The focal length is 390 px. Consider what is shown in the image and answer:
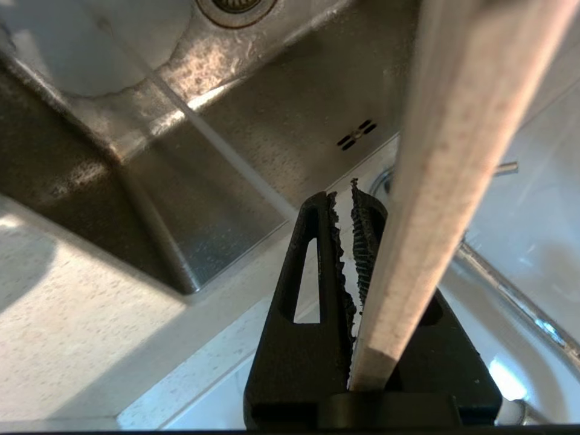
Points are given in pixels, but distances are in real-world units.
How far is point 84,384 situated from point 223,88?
35.1 cm

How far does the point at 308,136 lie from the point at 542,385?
14.30 inches

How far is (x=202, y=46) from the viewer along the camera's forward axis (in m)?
0.443

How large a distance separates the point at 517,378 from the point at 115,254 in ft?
1.335

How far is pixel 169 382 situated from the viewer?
0.448 meters

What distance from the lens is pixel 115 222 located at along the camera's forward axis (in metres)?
0.351

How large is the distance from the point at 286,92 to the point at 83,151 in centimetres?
23.4

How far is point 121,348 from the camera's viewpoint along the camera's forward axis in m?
0.351

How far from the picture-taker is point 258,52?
0.483 m

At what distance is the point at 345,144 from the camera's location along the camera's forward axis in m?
0.434

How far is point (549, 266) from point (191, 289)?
400 millimetres

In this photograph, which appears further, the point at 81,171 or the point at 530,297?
the point at 530,297

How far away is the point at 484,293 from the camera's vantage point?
42.4cm

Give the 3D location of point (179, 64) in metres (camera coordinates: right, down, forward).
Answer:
(-0.125, -0.173, 0.442)

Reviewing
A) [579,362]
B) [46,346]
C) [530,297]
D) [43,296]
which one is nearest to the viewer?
[43,296]

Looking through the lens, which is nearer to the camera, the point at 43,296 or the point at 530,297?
the point at 43,296

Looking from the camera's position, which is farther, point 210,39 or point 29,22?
point 210,39

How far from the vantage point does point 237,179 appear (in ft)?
1.453

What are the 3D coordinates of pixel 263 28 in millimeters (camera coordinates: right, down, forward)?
(-32, -227, 467)

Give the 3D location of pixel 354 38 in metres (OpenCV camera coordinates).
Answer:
(0.082, -0.227, 0.488)

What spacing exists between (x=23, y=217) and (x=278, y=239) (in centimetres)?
23.5

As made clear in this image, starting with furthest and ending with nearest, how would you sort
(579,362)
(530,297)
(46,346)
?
(530,297) → (579,362) → (46,346)

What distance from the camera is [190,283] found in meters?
0.399
